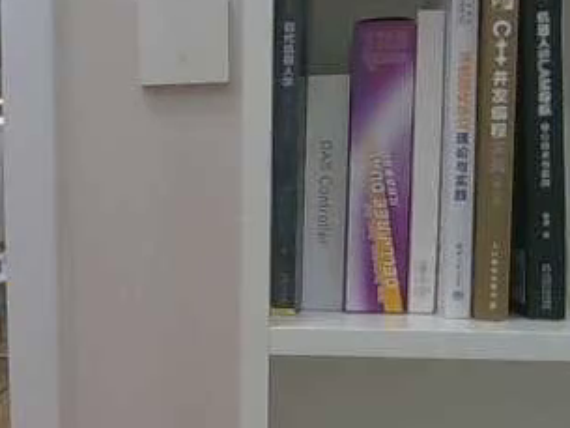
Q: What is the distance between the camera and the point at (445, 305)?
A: around 51.6cm
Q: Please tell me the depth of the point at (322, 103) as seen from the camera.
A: around 53.9cm
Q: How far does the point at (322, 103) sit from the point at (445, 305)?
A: around 16.5cm
